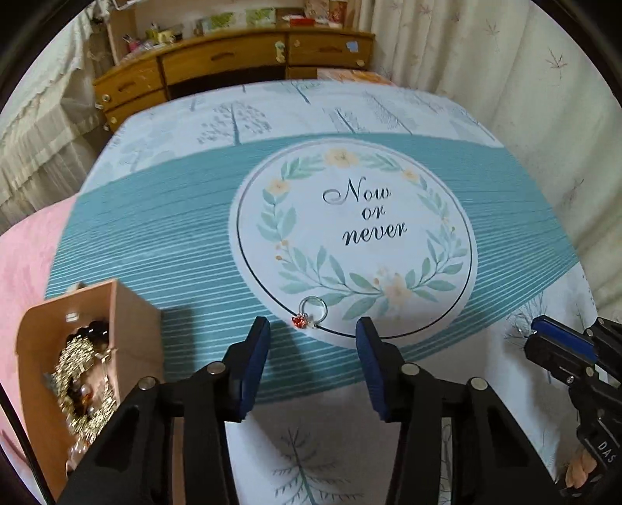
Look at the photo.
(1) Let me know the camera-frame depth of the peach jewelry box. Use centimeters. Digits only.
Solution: 9.2
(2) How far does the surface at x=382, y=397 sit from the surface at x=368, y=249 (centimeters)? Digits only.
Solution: 11.0
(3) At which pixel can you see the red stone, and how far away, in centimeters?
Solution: x=299, y=321, 13.5 cm
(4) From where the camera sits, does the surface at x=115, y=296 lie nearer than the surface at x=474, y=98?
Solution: yes
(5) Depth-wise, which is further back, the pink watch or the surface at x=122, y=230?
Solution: not found
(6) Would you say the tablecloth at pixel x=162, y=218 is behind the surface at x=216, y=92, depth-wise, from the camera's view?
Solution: no
